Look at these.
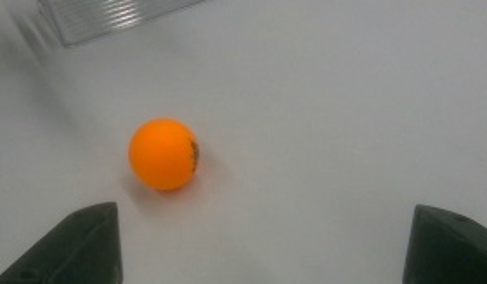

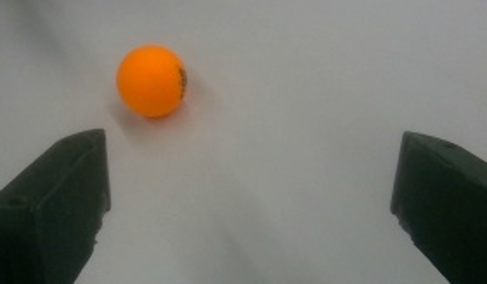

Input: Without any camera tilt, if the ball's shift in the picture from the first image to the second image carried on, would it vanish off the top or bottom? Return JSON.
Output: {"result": "top"}
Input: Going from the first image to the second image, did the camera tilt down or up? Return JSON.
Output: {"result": "down"}
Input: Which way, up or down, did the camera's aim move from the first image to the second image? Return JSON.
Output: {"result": "down"}
